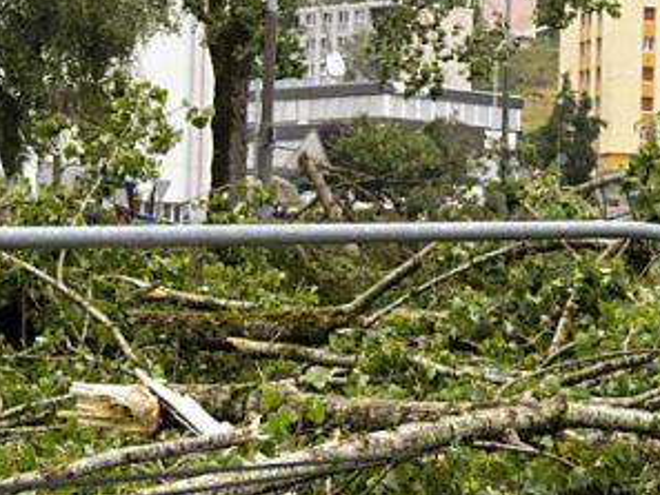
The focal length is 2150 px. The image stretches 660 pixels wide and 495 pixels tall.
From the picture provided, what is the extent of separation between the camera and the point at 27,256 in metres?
9.39

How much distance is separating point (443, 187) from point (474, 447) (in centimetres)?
2029

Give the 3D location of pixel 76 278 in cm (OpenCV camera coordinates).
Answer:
(-110, 14, 953)

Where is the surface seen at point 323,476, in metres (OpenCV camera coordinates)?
(-0.02, 0.64, 6.00)

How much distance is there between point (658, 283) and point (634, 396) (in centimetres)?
135

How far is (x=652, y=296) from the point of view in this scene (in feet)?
25.3

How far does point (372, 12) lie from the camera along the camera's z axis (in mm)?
32122

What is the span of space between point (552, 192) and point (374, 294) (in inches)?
54.6

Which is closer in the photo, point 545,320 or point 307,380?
point 307,380

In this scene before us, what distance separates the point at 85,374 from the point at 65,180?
295 cm

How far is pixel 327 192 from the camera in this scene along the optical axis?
16.3 m

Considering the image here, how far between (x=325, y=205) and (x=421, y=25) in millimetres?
15631

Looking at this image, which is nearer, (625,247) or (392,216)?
(625,247)

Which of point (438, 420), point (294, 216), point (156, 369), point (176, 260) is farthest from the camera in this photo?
point (294, 216)

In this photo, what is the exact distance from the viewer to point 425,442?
19.6 ft

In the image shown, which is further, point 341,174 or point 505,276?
point 341,174

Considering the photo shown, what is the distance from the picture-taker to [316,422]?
5.91 metres

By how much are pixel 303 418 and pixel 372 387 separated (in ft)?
5.80

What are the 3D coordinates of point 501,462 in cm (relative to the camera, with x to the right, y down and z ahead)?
(52, 66, 654)

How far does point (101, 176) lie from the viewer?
1100cm

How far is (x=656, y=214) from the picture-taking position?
30.1 feet

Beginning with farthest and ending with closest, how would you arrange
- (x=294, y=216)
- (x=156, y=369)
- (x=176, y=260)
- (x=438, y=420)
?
(x=294, y=216)
(x=176, y=260)
(x=156, y=369)
(x=438, y=420)

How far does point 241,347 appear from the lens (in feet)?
31.5
